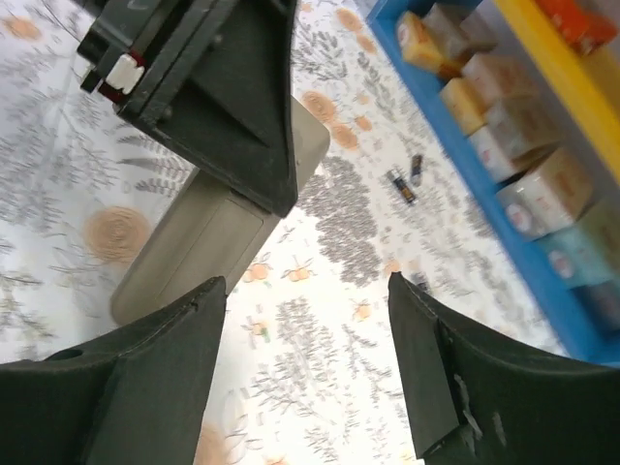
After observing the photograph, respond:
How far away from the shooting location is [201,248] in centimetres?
17.2

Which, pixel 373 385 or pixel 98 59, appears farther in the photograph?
pixel 373 385

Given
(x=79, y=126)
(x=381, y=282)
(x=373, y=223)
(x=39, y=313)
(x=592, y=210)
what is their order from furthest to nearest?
(x=592, y=210) > (x=373, y=223) > (x=381, y=282) > (x=79, y=126) > (x=39, y=313)

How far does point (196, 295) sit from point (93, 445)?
0.193ft

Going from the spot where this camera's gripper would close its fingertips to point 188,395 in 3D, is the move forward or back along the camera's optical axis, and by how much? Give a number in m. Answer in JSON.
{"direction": "back", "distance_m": 0.044}

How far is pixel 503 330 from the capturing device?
0.38 m

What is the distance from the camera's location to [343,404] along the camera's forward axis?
27.1cm

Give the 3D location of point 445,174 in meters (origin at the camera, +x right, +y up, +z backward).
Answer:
(0.158, 0.073, -0.446)

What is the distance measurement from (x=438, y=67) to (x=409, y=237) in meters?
0.26

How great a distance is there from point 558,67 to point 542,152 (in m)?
0.13

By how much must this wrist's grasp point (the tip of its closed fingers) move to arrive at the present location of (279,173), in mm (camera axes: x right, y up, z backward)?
(-12, 47, -21)

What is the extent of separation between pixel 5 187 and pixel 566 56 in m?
0.49

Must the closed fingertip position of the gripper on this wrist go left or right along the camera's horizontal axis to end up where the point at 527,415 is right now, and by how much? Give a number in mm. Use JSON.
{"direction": "right", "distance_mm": 34}

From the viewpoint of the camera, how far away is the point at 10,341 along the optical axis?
19.9 centimetres

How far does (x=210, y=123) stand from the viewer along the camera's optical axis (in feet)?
0.47

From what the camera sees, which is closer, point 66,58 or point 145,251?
point 145,251

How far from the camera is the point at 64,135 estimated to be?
0.26 metres

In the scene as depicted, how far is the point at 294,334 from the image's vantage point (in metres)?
0.28

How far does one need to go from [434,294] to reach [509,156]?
209 mm

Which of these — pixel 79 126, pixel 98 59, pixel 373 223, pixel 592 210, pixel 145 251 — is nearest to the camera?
pixel 98 59

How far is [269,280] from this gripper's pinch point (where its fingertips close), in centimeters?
13.9

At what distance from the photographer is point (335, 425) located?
0.860 ft

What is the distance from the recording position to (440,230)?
1.314ft

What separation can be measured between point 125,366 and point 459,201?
0.43 m

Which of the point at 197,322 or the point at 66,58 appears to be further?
the point at 66,58

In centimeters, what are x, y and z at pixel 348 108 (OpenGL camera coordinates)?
(4.1, 13.9, -41.2)

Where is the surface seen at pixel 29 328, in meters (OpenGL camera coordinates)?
(-0.153, -0.050, -0.205)
